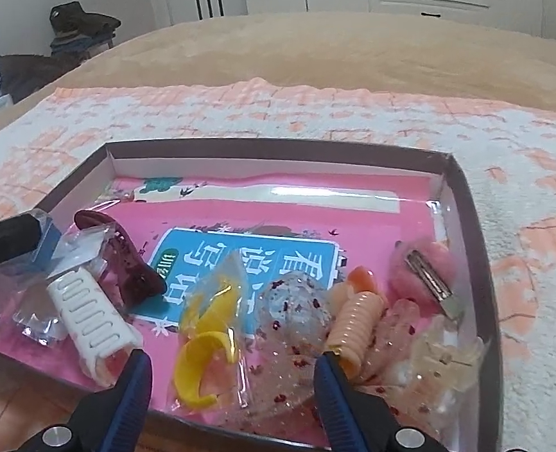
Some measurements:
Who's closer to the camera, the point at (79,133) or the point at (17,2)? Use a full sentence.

Between the point at (79,133) and the point at (17,2), the one closer to the camera is the point at (79,133).

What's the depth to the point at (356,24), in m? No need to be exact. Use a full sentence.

In camera coordinates, the point at (356,24) has a depth of 1.11 meters.

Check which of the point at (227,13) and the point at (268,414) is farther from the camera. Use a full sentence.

Measured from the camera, the farther of the point at (227,13) and the point at (268,414) is the point at (227,13).

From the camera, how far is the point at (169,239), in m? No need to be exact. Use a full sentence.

The point at (169,239) lies at roughly 0.27 meters from the camera.

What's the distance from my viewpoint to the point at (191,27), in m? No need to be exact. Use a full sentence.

Seen from the camera, the point at (191,27) lies at a depth of 1.32 meters.

